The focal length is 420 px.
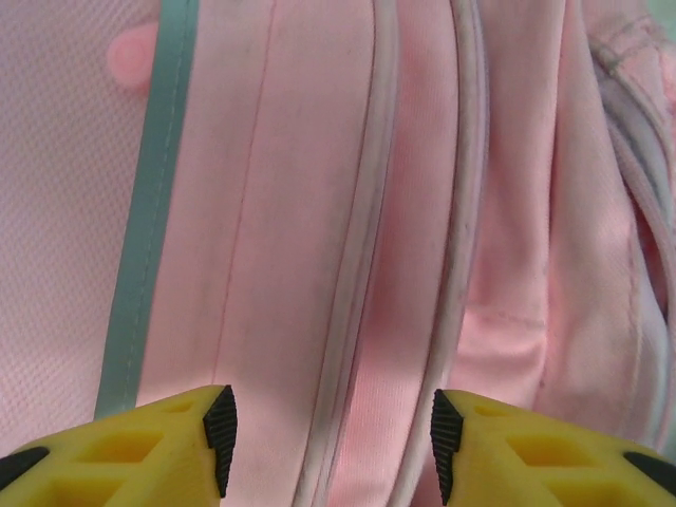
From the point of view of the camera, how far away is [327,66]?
0.101 meters

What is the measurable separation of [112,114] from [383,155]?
0.246 feet

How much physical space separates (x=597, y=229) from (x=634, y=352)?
0.033m

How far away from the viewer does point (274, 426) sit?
0.349 ft

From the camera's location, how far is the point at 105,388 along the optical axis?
0.105 metres

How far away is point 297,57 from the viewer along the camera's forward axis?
102 millimetres

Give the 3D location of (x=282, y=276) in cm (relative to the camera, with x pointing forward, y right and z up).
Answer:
(10.4, -1.2, -0.5)

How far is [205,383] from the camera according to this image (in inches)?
4.21

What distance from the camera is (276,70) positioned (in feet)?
0.339

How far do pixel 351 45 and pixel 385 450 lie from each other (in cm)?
10.6

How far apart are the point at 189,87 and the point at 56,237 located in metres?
0.057

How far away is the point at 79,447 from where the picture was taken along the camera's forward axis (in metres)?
0.065

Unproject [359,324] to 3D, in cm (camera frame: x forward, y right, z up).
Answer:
(10.3, 0.7, -1.7)

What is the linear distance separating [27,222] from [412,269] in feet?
0.348

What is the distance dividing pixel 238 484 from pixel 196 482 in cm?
4.4

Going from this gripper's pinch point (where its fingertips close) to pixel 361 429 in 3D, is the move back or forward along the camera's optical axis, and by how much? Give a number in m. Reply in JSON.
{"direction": "forward", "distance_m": 0.021}

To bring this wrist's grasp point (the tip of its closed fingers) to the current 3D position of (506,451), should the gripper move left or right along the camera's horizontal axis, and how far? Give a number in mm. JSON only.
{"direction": "right", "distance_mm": 27}

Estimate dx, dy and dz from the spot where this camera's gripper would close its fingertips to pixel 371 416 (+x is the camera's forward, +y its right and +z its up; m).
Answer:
(0.020, 0.010, -0.010)

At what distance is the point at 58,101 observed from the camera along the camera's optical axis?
111 mm

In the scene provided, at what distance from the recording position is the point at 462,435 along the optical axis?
0.076 meters

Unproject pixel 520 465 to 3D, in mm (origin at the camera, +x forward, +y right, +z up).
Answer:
(61, 28, -31)

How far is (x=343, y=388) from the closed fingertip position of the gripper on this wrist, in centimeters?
1.1
